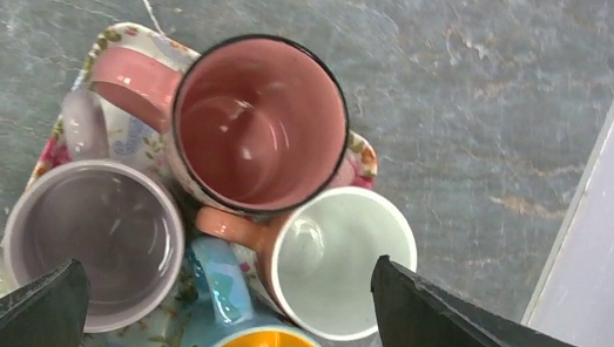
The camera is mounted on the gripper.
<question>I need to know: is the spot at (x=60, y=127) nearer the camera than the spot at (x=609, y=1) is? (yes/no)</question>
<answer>yes</answer>
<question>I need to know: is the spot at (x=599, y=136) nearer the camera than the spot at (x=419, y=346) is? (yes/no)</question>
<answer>no</answer>
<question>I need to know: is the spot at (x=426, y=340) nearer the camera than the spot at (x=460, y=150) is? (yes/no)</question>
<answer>yes</answer>
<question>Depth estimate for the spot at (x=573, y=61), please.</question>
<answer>454 millimeters</answer>
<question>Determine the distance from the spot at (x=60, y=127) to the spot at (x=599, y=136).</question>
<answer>424 millimeters</answer>
